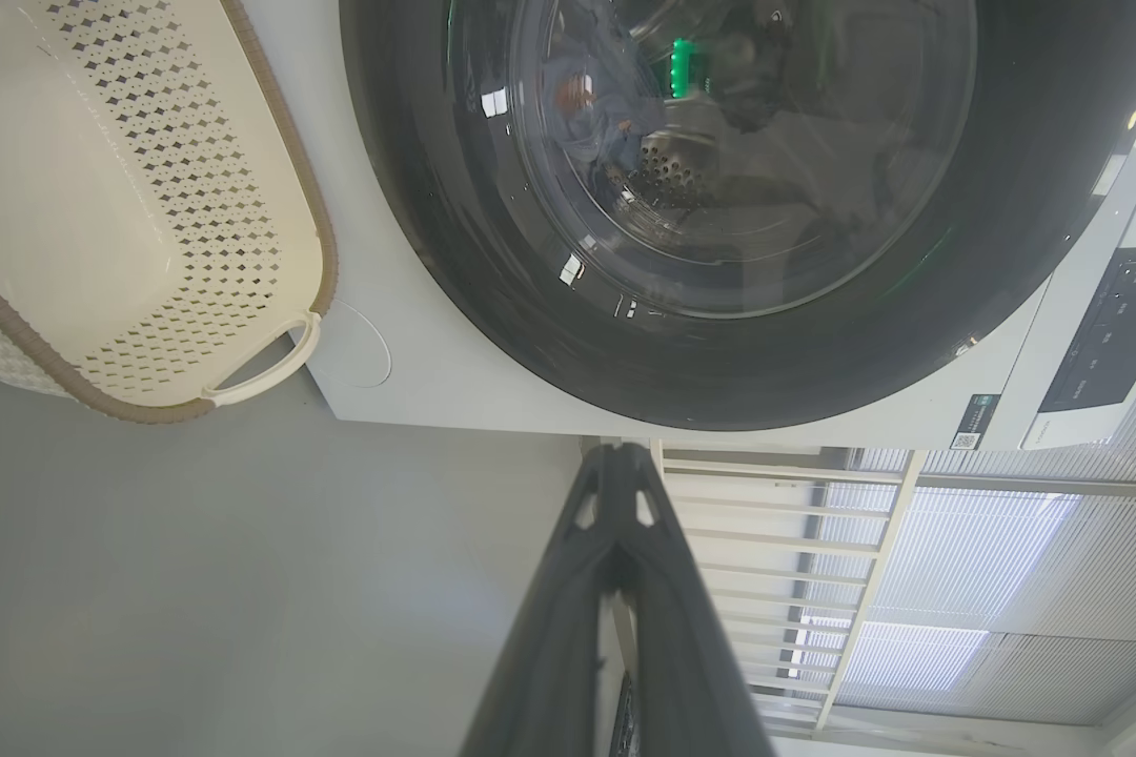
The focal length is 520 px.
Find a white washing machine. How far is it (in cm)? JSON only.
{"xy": [451, 394], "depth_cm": 51.9}
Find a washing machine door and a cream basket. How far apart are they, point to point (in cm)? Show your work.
Washing machine door: at (432, 242), depth ≈ 37.2 cm
Cream basket: at (179, 157), depth ≈ 37.8 cm
Difference in the image plane ≈ 21.4 cm
Depth difference = 37.8 − 37.2 = 0.6 cm
Total distance = √(difference in the image plane² + depth difference²) = √(21.4² + 0.6²) = 21.4 cm
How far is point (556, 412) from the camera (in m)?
0.508
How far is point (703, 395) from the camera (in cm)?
41.7
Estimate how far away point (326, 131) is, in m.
0.376
